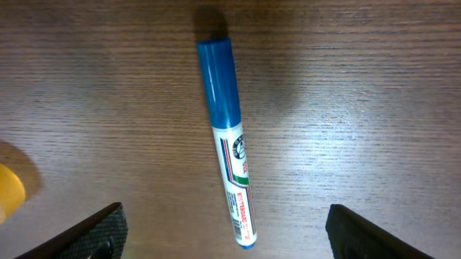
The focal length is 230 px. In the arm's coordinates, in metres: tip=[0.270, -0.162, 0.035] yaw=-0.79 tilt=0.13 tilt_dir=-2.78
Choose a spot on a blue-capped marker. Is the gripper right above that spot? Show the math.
Blue-capped marker: at (213, 49)
Spot straight below the gripper: (231, 165)
Error right in the image ≈ -0.007 m
Error up in the image ≈ 0.058 m
Image right, in the arm's axes = (cos(yaw), sin(yaw)) = (cos(-0.79), sin(-0.79)) = (0.704, -0.710)
Image up, in the arm's axes = (-sin(yaw), cos(yaw)) = (0.710, 0.704)
Move = error right * image right + error up * image up = -0.007 * (0.704, -0.710) + 0.058 * (0.710, 0.704) = (0.036, 0.046) m
Goal = tip + move = (0.270, -0.162) + (0.036, 0.046) = (0.306, -0.116) m
Distance to move = sqrt(0.036^2 + 0.046^2) = 0.058 m
Lined up (within 0.02 m)? 0.058 >= 0.02, so no
